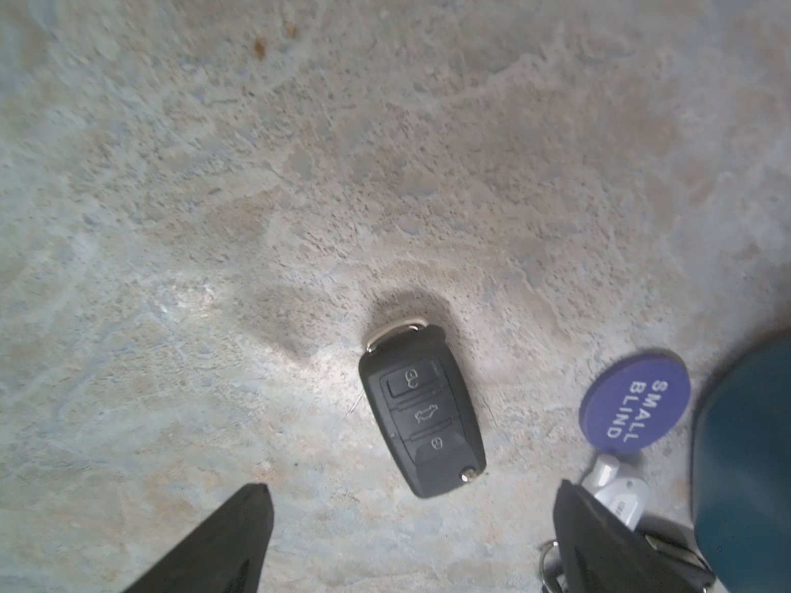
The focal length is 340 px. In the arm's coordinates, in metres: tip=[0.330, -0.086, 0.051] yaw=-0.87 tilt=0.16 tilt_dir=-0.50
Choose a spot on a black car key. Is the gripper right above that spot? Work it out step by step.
Black car key: at (415, 388)
Where the gripper would land: (405, 433)
Error right in the picture ≈ 0.003 m
Error up in the picture ≈ 0.016 m
Picture right, in the arm's axes = (cos(yaw), sin(yaw)) = (cos(-0.87), sin(-0.87)) = (0.645, -0.764)
Picture up, in the arm's axes = (-sin(yaw), cos(yaw)) = (0.764, 0.645)
Move = error right × picture right + error up × picture up = 0.003 × (0.645, -0.764) + 0.016 × (0.764, 0.645) = (0.014, 0.008) m
Goal = tip + move = (0.330, -0.086) + (0.014, 0.008) = (0.344, -0.078) m
Length of the move = √(0.014² + 0.008²) = 0.016 m
Lined up (within 0.02 m)? 0.016 < 0.02, so yes
